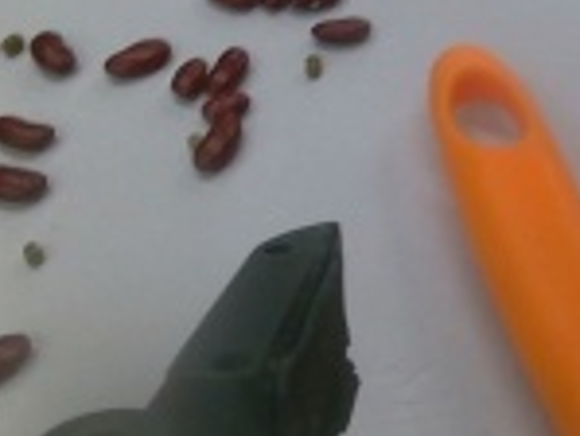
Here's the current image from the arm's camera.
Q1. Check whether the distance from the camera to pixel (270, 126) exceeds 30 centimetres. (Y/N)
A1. N

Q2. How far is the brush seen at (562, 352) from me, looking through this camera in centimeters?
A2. 15 centimetres

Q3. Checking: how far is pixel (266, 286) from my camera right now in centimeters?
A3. 9 centimetres

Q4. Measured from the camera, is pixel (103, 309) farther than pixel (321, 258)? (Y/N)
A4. Y

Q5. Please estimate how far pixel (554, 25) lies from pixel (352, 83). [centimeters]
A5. 5 centimetres

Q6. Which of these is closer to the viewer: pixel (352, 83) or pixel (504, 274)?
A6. pixel (504, 274)

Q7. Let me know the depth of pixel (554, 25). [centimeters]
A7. 21 centimetres

